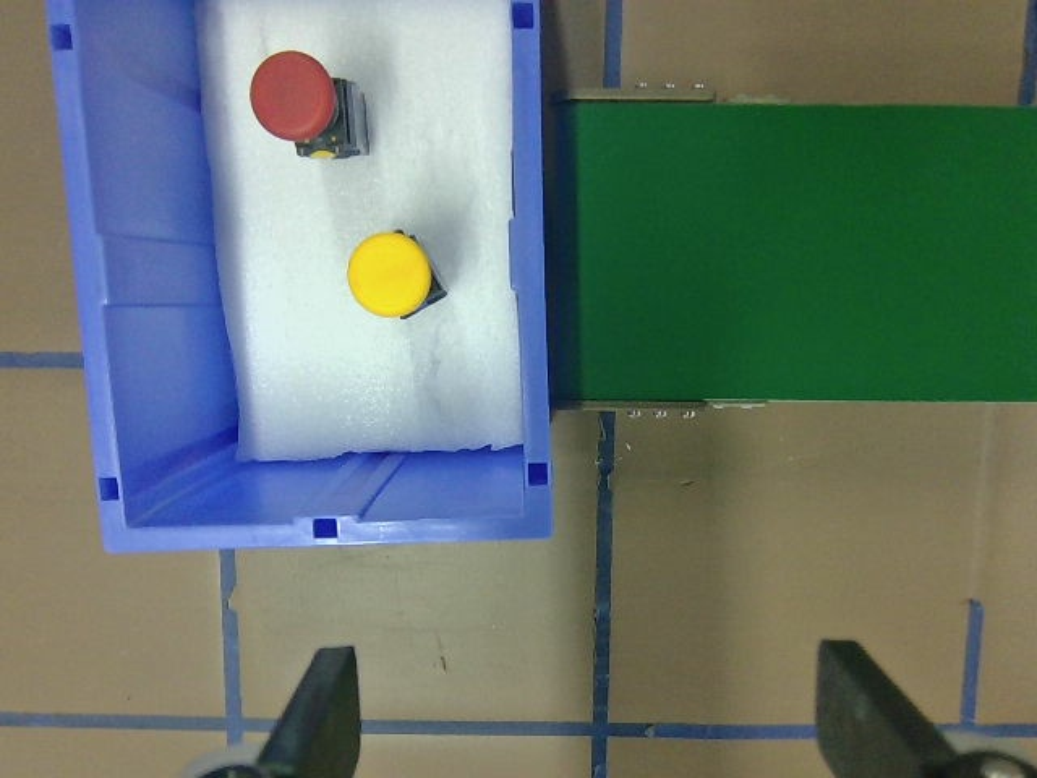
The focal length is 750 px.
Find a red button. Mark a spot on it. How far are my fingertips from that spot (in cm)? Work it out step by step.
Where the fingertips would meet: at (581, 661), depth ≈ 16.0 cm
Red button: at (294, 88), depth ≈ 33.6 cm
Ahead = object depth - fingertip depth = 33.6 - 16.0 = 17.6 cm
Right of the fingertips ≈ -11.5 cm
Down from the fingertips ≈ -19.3 cm
Distance = √(ahead² + right² + down²) = √(17.6² + (-11.5)² + (-19.3)²) = 28.5 cm
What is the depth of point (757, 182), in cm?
37.6
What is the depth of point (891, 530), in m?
0.47
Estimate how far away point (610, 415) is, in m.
0.46
